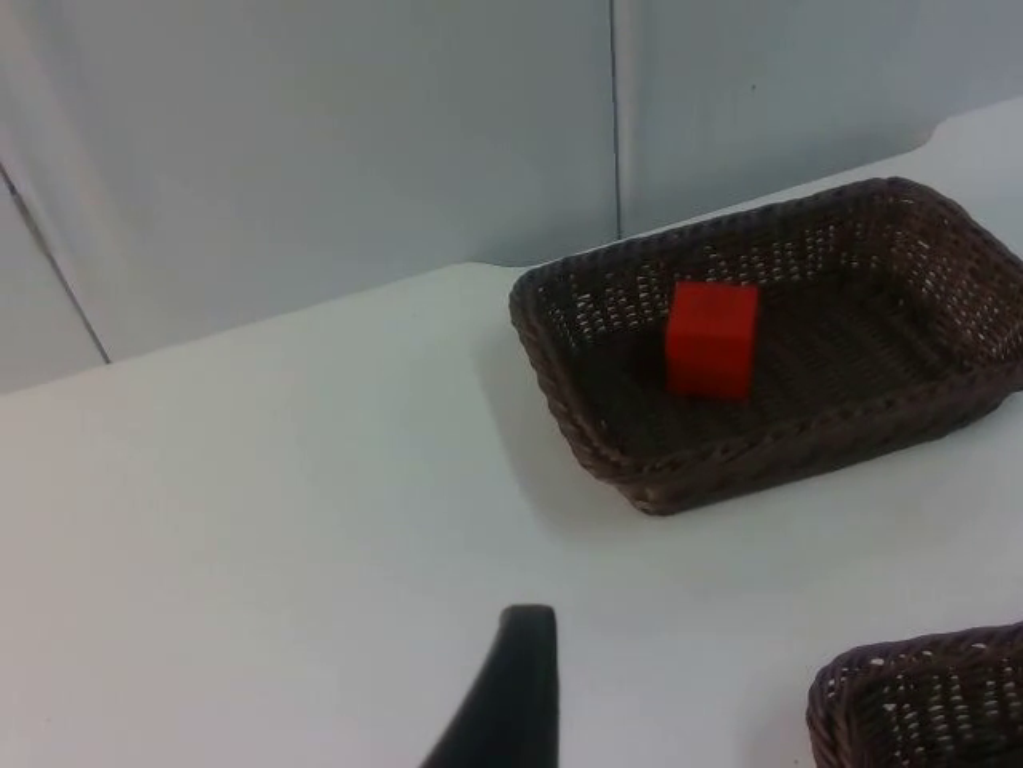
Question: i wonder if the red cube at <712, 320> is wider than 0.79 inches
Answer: Yes

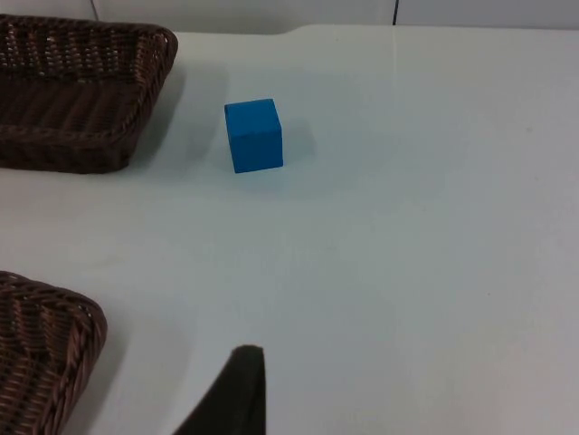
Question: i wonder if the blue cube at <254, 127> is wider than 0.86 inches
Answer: Yes

